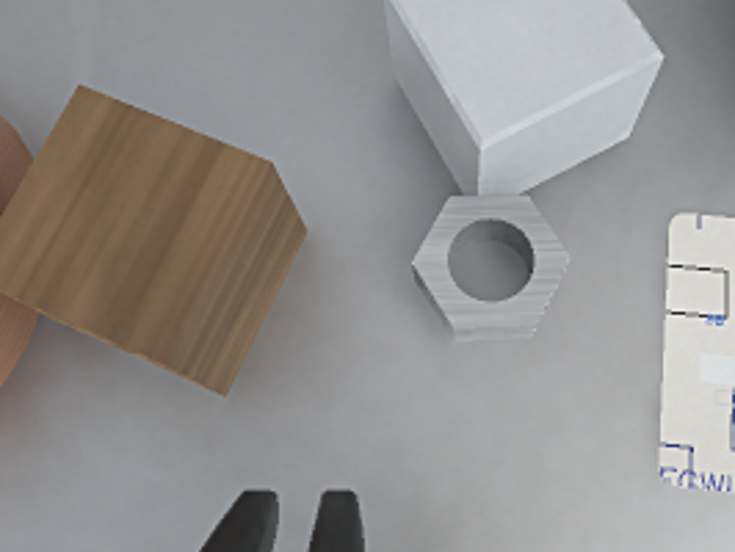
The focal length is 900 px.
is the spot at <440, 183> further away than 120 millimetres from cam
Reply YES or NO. YES.
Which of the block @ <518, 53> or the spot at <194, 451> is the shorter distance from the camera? The block @ <518, 53>.
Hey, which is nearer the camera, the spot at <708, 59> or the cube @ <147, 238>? The cube @ <147, 238>.
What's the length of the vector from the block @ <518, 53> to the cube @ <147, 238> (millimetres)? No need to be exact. Approximately 69 millimetres.
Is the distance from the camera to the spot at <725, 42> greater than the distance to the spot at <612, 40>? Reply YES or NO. YES.
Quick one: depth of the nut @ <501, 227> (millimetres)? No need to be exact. Approximately 172 millimetres.
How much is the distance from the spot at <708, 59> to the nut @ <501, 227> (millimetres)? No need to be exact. Approximately 62 millimetres.
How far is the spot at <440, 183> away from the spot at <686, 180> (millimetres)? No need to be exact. Approximately 51 millimetres.
